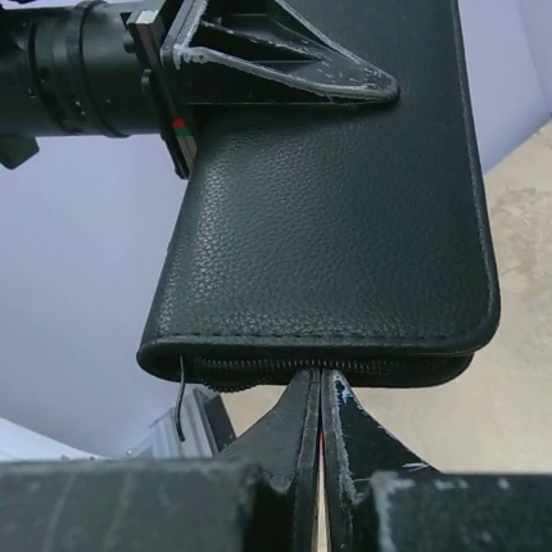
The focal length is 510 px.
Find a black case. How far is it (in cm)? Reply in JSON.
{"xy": [331, 247], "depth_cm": 15.3}
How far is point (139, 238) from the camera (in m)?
0.674
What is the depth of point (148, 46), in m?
0.185
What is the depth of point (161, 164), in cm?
64.7
